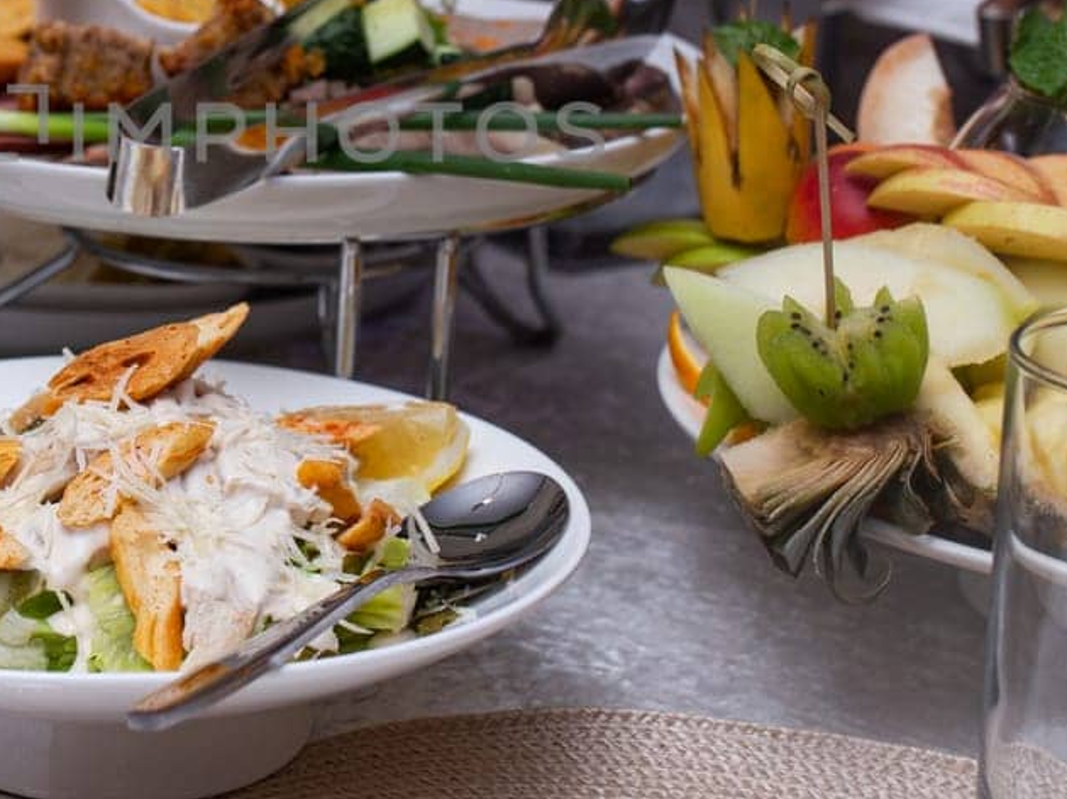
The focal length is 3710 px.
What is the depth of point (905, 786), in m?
1.03
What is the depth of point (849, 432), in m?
1.03
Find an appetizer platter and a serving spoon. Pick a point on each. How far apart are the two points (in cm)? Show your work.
Appetizer platter: pixel (88, 547), depth ≈ 98.0 cm
Serving spoon: pixel (456, 564), depth ≈ 100.8 cm
Gap in the image plane ≈ 9.9 cm
Depth gap = 100.8 - 98.0 = 2.8 cm
Distance = √(gap in the image plane² + depth gap²) = √(9.9² + 2.8²) = 10.3 cm
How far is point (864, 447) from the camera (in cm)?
101.9
